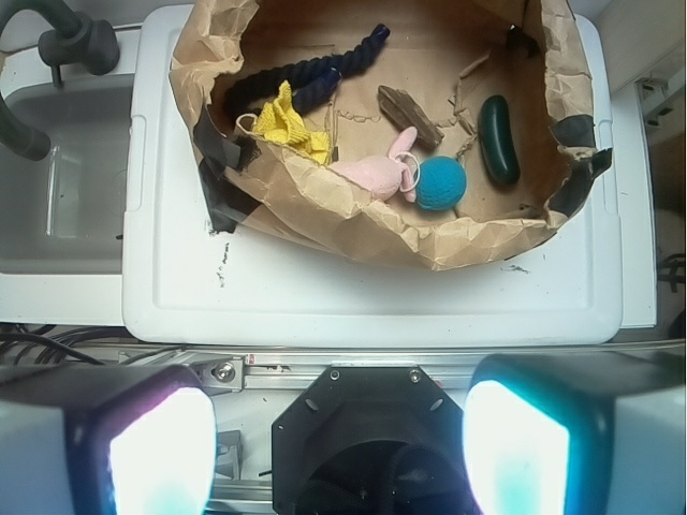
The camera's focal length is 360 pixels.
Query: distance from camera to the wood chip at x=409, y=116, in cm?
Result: Somewhere near 28 cm.
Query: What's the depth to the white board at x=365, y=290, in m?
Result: Depth: 0.28 m.
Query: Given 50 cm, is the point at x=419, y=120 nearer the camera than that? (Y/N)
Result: Y
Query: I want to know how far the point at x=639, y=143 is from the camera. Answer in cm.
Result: The depth is 29 cm.
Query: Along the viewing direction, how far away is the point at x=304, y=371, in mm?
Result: About 275 mm.
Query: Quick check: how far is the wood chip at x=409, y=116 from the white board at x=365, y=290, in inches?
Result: ~6 in
